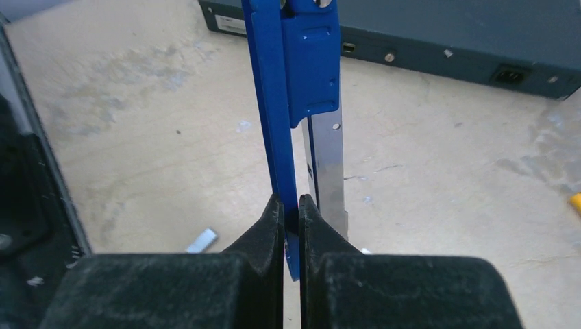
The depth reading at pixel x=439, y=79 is 34.9 cm.
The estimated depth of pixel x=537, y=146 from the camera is 30.6 cm.
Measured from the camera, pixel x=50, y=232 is 26.4 cm away.
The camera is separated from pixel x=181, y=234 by 26.8 cm.
